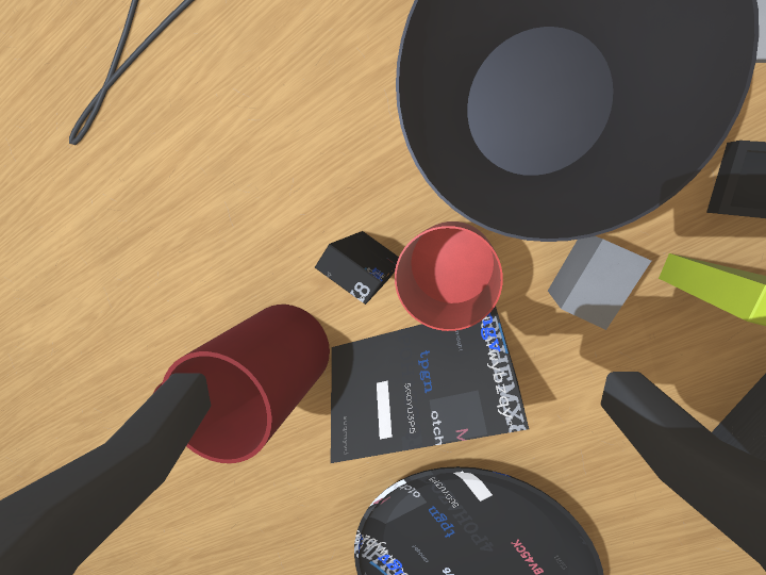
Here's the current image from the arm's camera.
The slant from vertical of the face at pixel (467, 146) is 30 deg.
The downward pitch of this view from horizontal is 72 deg.
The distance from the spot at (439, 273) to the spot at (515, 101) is 0.127 m.
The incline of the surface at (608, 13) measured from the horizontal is 61 deg.
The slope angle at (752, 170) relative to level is 0 deg.
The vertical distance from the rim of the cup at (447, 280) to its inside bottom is 0.056 m.
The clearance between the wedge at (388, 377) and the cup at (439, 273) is 0.010 m.
